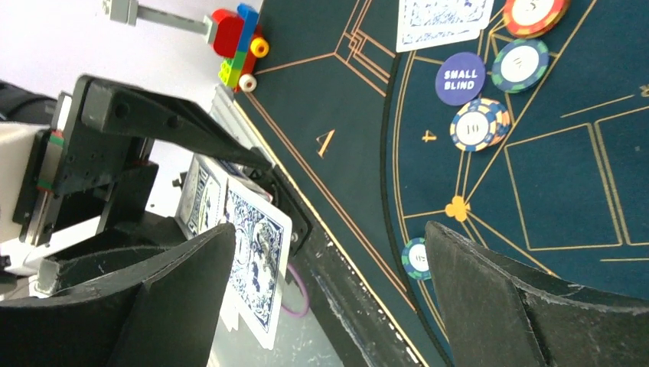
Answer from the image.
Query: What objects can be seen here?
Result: Playing cards, poker chips, a small blind disc, a dark game mat, toy bricks and black robot parts are in view.
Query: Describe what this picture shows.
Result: A camera with black gripper fingers at its edge looks over a dark poker mat with chips and cards, beside another black mechanism and some colourful toy bricks.
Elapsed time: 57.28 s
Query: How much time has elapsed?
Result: The elapsed time is 57.28 s.
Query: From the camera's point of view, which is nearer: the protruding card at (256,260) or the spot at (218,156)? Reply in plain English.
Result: The closer one is the protruding card at (256,260).
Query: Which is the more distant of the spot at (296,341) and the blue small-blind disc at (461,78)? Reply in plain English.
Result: The spot at (296,341) is deeper.
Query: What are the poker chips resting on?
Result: The dark poker mat.
